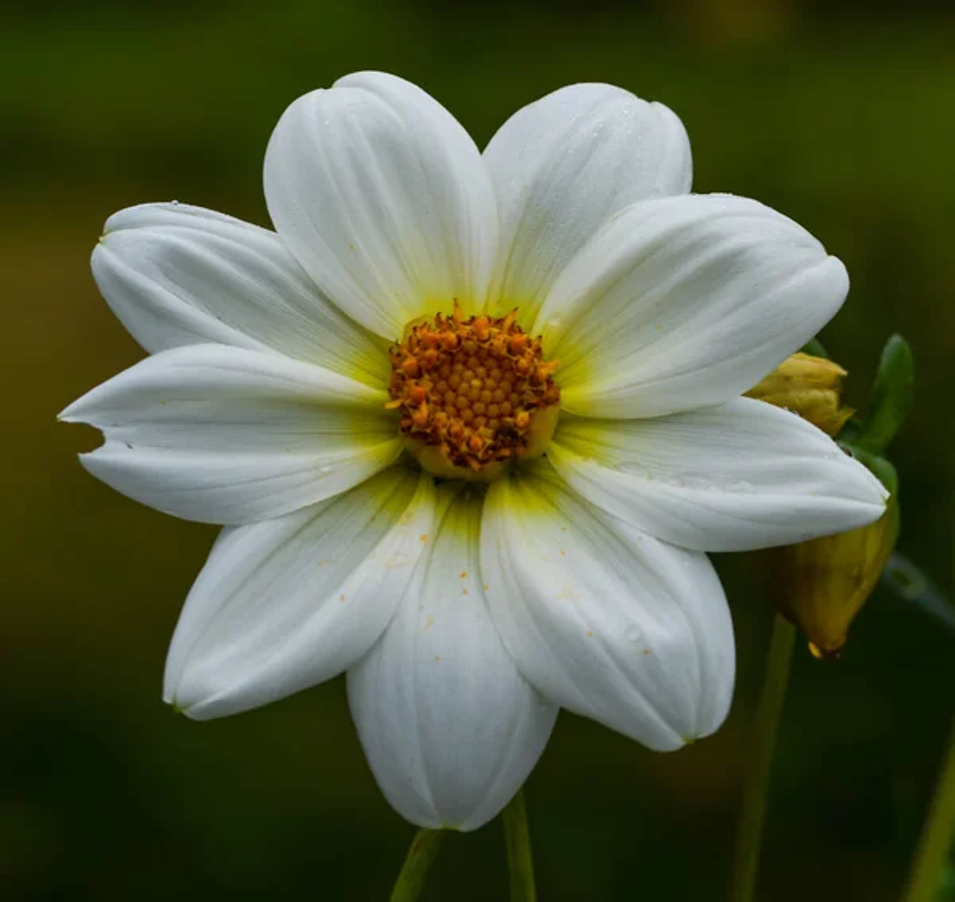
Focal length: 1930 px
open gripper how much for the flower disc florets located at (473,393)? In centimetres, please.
about 1.8 centimetres
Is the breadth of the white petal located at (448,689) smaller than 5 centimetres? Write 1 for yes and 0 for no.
1
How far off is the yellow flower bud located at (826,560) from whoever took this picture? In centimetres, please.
about 21.4 centimetres
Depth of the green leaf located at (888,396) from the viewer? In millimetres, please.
about 232 millimetres
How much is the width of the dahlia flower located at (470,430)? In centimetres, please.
about 8.6 centimetres
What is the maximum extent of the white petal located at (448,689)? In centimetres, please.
about 3.4 centimetres
